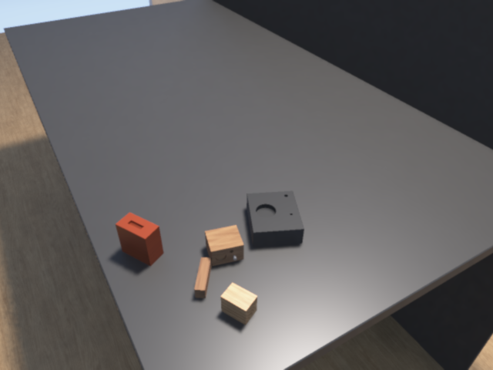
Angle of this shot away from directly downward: 51°
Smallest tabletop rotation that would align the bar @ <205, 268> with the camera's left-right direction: 86°
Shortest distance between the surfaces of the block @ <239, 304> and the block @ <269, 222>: 12.3 centimetres
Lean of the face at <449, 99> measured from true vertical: 0°
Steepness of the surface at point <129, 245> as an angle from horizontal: 90°
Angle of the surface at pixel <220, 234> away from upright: 90°
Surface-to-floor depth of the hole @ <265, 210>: 1.1 centimetres
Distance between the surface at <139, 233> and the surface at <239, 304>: 22.1 centimetres
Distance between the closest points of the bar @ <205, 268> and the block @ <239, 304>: 3.7 centimetres
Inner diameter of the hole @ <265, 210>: 4.1 centimetres
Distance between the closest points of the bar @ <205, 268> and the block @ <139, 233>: 8.1 centimetres
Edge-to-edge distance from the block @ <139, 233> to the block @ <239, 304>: 16.6 centimetres
